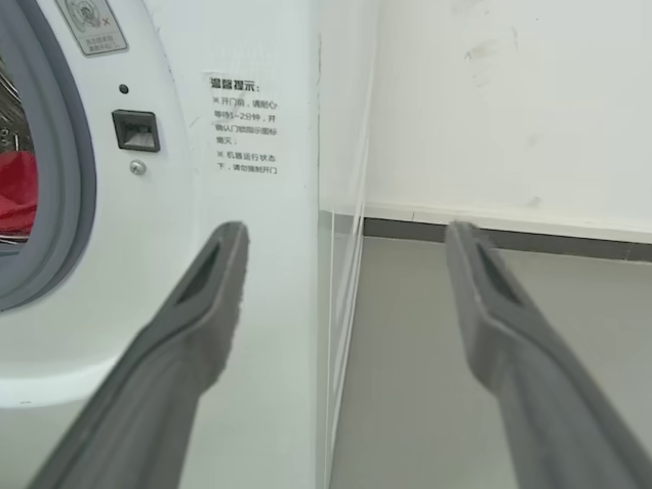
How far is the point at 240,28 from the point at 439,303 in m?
0.70

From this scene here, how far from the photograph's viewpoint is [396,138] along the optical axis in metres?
0.86

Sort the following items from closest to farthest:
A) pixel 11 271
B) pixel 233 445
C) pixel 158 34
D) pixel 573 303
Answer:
pixel 158 34 → pixel 11 271 → pixel 233 445 → pixel 573 303

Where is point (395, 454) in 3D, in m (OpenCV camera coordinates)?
(0.085, 0.258, 0.636)

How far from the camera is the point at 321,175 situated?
0.818ft

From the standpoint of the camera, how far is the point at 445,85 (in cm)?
78.8

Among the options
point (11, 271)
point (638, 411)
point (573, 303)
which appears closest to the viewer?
point (11, 271)

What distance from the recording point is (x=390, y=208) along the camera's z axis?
37.23 inches

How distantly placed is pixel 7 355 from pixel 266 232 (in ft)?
0.91

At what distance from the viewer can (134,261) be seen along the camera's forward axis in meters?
0.32

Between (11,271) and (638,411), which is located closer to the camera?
(11,271)

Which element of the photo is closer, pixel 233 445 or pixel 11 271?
pixel 11 271

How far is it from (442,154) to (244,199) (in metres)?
0.67

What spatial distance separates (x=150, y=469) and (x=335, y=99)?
226 millimetres

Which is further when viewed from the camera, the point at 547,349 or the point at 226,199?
the point at 226,199

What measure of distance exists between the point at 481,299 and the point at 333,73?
0.19m

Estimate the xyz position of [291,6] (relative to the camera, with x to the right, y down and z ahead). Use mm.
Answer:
(-14, -96, 196)

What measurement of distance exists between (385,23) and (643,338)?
62.5cm

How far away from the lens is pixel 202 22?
0.20m

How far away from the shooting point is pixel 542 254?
938 millimetres

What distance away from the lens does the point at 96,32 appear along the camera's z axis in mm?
235

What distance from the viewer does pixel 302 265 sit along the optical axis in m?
0.28

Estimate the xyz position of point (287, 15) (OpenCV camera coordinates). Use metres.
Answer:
(-0.016, -0.093, 0.198)
